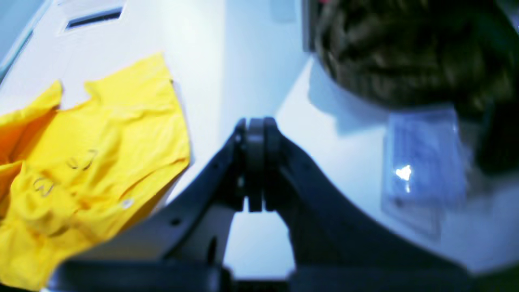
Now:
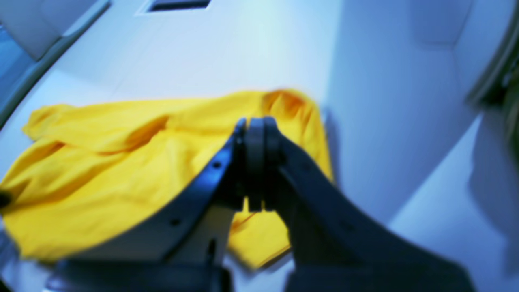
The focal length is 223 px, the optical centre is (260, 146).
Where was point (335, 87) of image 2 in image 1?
[223, 40]
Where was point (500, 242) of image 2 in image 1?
[326, 106]
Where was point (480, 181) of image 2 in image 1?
[315, 76]
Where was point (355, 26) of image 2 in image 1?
out of view
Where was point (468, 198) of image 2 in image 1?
[309, 87]
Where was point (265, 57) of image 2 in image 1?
[170, 30]
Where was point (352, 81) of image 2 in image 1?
[234, 34]
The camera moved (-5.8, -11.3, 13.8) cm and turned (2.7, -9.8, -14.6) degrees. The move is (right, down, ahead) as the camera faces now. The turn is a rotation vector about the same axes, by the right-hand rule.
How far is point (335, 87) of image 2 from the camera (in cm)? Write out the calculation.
Match in image 1: (223, 40)
Lens distortion: small
Without the rotation = (223, 40) rotated by (-2.7, 9.8, 14.6) degrees = (287, 52)
Disparity in x = 287 - 335 = -48 px
Pixels from centre = 287 - 260 = 27 px
Depth = (focal length * move right - pixels from centre * move ahead) / disparity = (223 * (-5.8) - 27 * 13.8) / (-48) = (-1293.4 - 372.6) / (-48) = -1666 / (-48) = 34.7 cm
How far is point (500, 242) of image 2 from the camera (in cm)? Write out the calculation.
Match in image 1: (326, 106)
Lens distortion: too large to triangulate
Estimated depth: about 22.7 cm
